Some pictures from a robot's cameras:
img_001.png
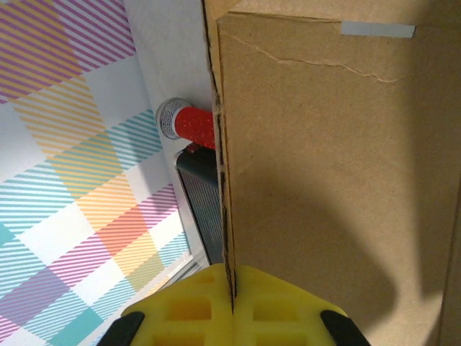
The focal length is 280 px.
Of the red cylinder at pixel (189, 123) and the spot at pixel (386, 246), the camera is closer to the spot at pixel (386, 246).
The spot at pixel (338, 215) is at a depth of six inches.
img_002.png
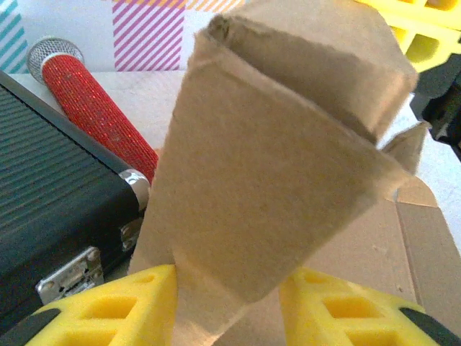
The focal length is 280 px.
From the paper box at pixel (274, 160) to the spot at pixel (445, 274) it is nine inches.
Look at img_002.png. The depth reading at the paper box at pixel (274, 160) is two inches.
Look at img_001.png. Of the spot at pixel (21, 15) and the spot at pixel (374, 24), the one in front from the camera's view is the spot at pixel (374, 24).
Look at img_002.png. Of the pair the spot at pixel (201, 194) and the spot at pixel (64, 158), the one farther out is the spot at pixel (64, 158).
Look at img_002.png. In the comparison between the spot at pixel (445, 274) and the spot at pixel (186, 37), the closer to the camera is the spot at pixel (445, 274).
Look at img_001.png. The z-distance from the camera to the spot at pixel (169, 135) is fourteen inches.
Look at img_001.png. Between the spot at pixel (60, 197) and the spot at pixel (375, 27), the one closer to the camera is the spot at pixel (375, 27).
